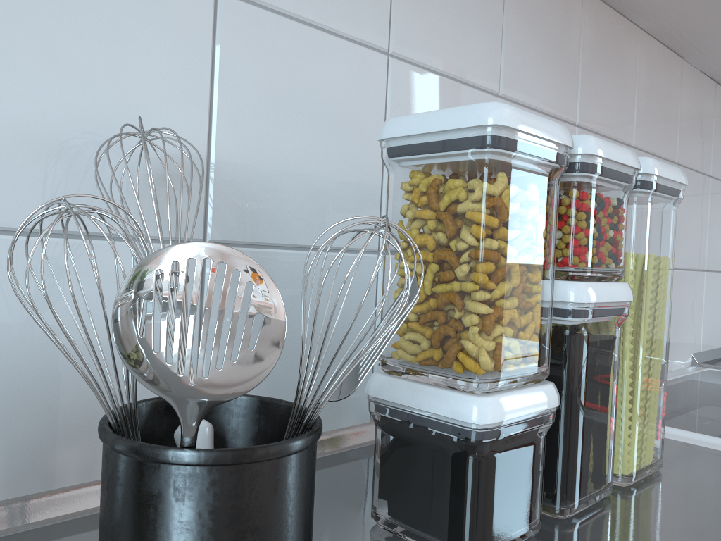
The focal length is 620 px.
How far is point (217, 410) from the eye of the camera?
1.05 ft

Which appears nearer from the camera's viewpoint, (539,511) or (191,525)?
(191,525)

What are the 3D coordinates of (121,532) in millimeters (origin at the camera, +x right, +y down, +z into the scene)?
(-84, 103, 239)

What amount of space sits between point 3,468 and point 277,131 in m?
0.30

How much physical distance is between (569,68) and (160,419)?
73 centimetres

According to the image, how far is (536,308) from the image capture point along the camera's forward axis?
38 centimetres

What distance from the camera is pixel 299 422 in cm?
30

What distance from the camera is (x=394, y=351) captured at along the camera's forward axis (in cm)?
39

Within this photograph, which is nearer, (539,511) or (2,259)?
(2,259)

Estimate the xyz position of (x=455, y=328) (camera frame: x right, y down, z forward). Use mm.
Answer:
(65, 37, 356)

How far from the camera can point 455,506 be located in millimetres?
353

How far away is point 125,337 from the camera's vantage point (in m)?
0.21

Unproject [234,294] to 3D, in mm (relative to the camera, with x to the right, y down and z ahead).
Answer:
(-82, 23, 478)

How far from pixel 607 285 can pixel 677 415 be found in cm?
41

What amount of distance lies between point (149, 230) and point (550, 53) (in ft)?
1.92

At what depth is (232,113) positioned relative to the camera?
470 millimetres

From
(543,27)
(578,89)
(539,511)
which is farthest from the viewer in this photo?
(578,89)

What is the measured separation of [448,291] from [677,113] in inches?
37.1

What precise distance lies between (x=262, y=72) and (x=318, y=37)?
7cm

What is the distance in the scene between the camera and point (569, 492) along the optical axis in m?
0.42

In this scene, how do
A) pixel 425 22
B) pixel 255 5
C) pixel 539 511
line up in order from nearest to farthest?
pixel 539 511 < pixel 255 5 < pixel 425 22

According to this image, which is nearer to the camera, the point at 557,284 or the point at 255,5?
the point at 557,284

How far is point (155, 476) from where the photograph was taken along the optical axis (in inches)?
9.1
